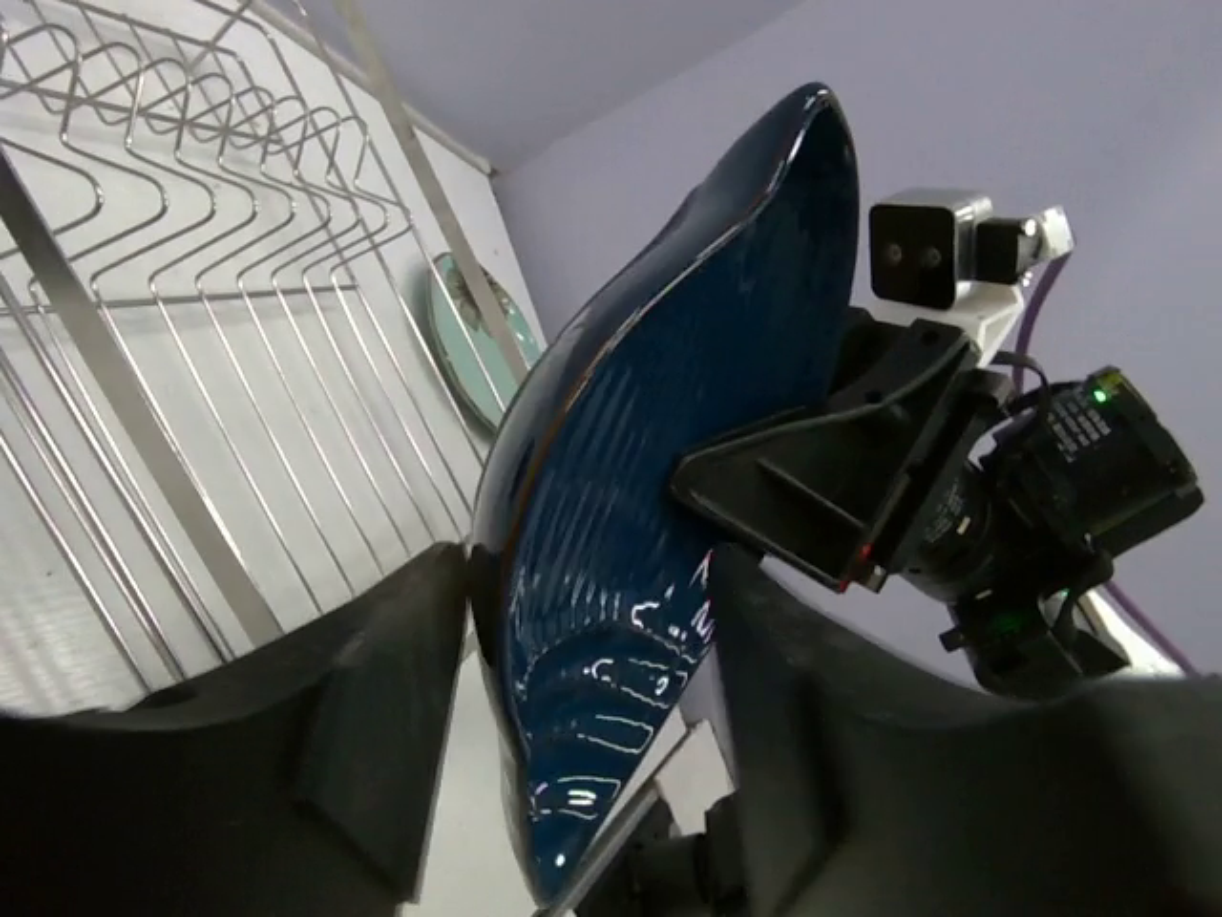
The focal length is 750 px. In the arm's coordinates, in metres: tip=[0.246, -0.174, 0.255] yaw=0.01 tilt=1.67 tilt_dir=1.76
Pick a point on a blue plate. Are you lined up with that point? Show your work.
Blue plate: at (711, 339)
Going straight down, the gripper lands: left of the image
Error right in the image ≈ 0.012 m
Error up in the image ≈ 0.076 m
Image right, in the arm's axes = (cos(yaw), sin(yaw)) = (cos(0.01), sin(0.01)) = (1.000, 0.010)
Image up, in the arm's axes = (-sin(yaw), cos(yaw)) = (-0.010, 1.000)
Move = error right × image right + error up × image up = 0.012 × (1.000, 0.010) + 0.076 × (-0.010, 1.000) = (0.011, 0.076) m
Target = tip + move = (0.246, -0.174) + (0.011, 0.076) = (0.257, -0.098) m
Distance to move = √(0.011² + 0.076²) = 0.077 m
Lined up (within 0.02 m)? 0.077 ≥ 0.02, so no
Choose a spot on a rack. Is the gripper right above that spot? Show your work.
Rack: at (235, 434)
Going straight down, the gripper lands: left of the image
Error right in the image ≈ 0.016 m
Error up in the image ≈ 0.221 m
Image right, in the arm's axes = (cos(yaw), sin(yaw)) = (cos(0.01), sin(0.01)) = (1.000, 0.010)
Image up, in the arm's axes = (-sin(yaw), cos(yaw)) = (-0.010, 1.000)
Move = error right × image right + error up × image up = 0.016 × (1.000, 0.010) + 0.221 × (-0.010, 1.000) = (0.014, 0.221) m
Target = tip + move = (0.246, -0.174) + (0.014, 0.221) = (0.260, 0.047) m
Distance to move = √(0.014² + 0.221²) = 0.221 m
Lined up (within 0.02 m)? 0.221 ≥ 0.02, so no
